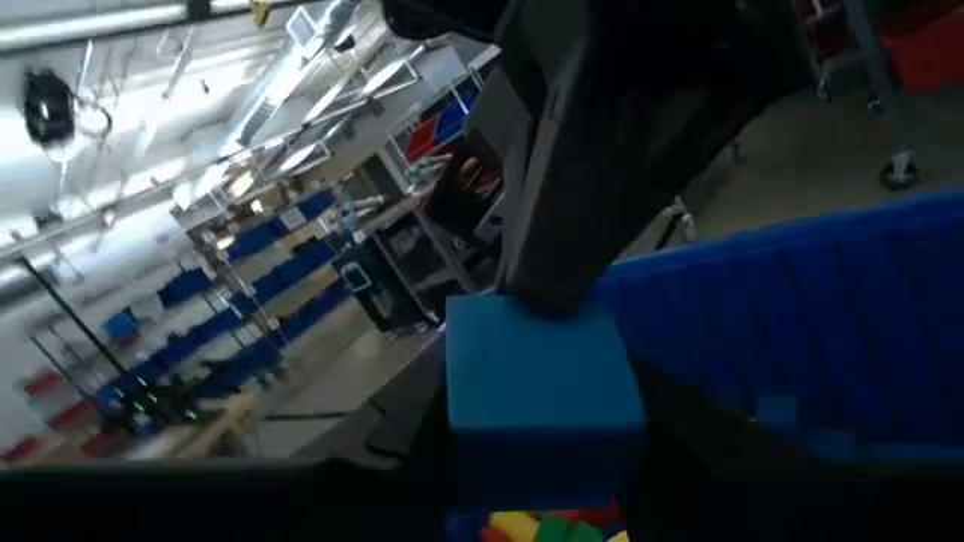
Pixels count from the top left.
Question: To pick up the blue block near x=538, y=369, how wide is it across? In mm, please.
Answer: 31 millimeters

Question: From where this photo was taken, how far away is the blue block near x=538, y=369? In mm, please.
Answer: 82 millimeters

